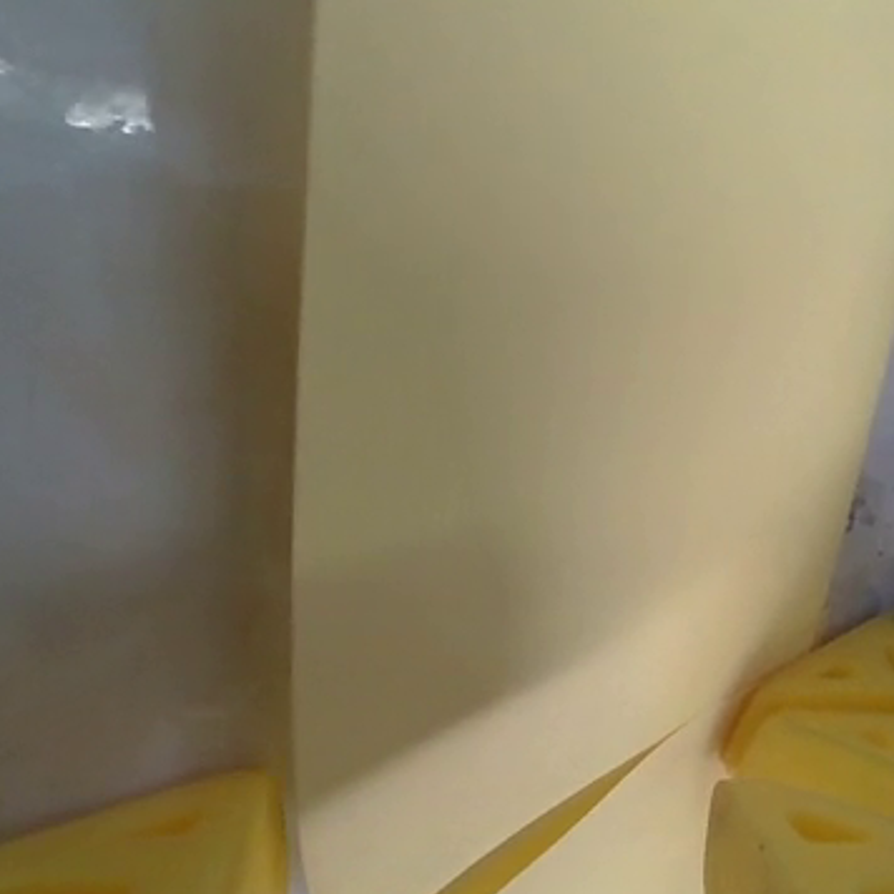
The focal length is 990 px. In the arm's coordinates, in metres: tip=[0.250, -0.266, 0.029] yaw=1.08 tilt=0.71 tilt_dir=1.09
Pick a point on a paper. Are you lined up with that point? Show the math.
Paper: at (634, 91)
Where the gripper would land, going straight down: (416, 750)
Gap right in the picture ≈ 0.029 m
Gap up in the picture ≈ 0.063 m
Picture right, in the arm's axes = (cos(yaw), sin(yaw)) = (cos(1.08), sin(1.08)) = (0.471, 0.882)
Picture up, in the arm's axes = (-sin(yaw), cos(yaw)) = (-0.882, 0.471)
Move = gap right × picture right + gap up × picture up = 0.029 × (0.471, 0.882) + 0.063 × (-0.882, 0.471) = (-0.042, 0.055) m
Goal = tip + move = (0.250, -0.266) + (-0.042, 0.055) = (0.208, -0.211) m
Distance to move = √((-0.042)² + 0.055²) = 0.069 m
Lined up (within 0.02 m)? 0.069 ≥ 0.02, so no
